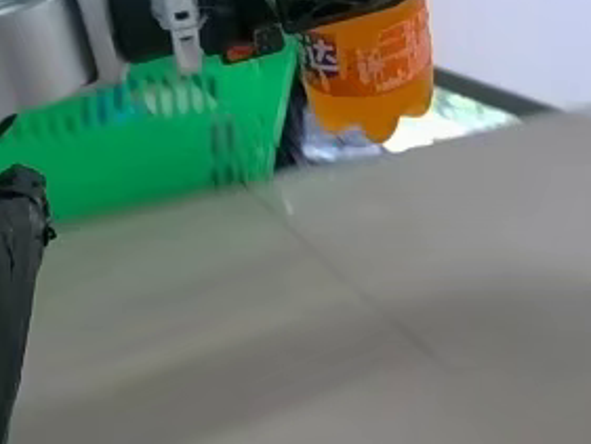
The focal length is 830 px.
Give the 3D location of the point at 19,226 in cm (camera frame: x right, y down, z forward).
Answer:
(-3.0, 0.0, 8.9)

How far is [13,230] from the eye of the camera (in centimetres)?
8.7

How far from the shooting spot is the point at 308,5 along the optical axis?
1.059ft

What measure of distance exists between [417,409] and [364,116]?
156 mm

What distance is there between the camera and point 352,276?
1.787 feet

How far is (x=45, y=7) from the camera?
11.74 inches

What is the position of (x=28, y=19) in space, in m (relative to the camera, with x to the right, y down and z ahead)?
(-0.100, -0.075, 0.295)

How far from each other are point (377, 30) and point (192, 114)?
12.59 inches

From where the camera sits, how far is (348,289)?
532mm

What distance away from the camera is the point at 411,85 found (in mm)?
358

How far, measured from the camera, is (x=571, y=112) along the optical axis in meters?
0.798

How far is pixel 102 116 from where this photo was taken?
0.605 m

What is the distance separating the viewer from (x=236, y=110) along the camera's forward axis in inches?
25.62

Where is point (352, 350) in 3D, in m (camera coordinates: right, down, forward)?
(0.031, 0.071, 0.474)
